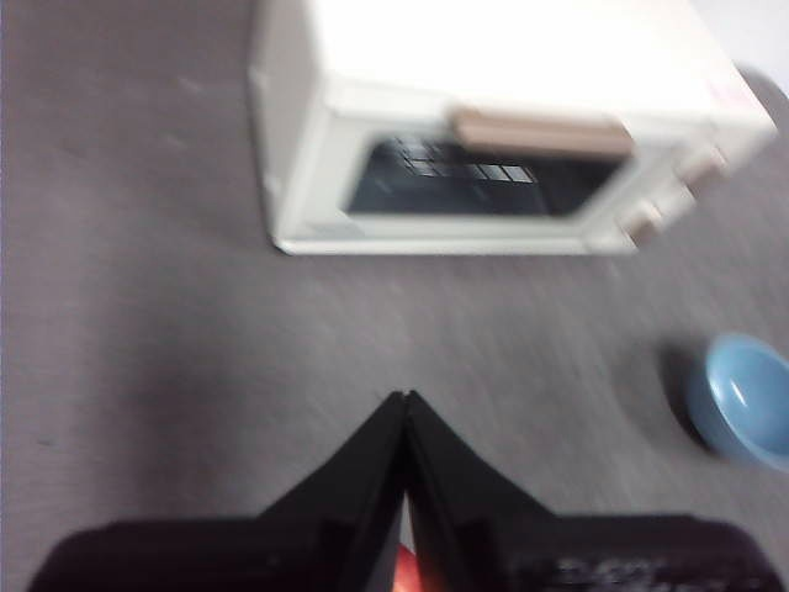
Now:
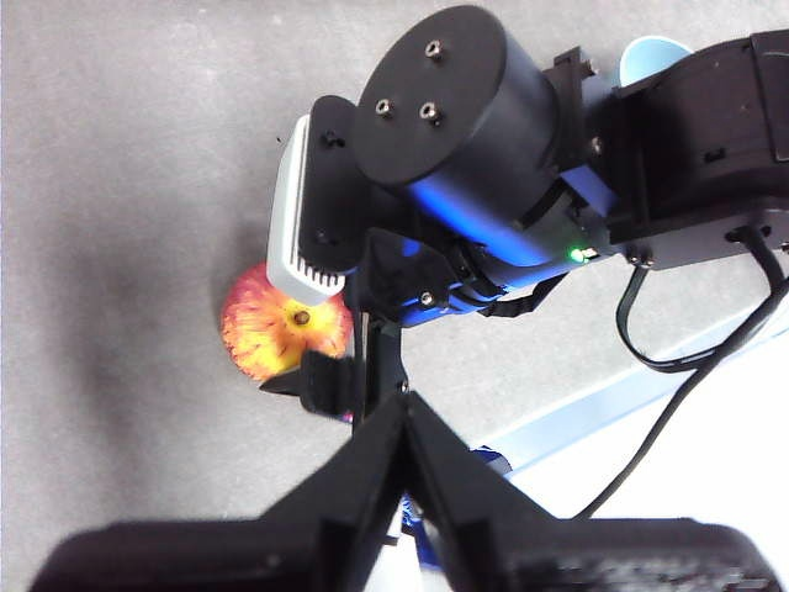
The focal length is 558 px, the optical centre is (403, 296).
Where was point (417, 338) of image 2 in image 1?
out of view
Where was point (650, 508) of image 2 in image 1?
out of view
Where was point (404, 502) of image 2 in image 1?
moved
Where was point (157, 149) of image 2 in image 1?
[268, 402]
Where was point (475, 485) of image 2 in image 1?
on the gripper
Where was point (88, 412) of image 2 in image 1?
out of view
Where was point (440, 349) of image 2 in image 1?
out of view
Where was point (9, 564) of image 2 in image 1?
out of view
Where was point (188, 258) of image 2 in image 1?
hidden
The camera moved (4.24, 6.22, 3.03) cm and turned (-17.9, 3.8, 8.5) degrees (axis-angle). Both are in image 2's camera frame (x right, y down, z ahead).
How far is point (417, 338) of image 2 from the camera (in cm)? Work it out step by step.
In image 1: out of view, so can't triangulate
Depth ≈ 39.3 cm
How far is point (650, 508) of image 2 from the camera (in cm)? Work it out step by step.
In image 1: out of view, so can't triangulate
Depth ≈ 42.0 cm
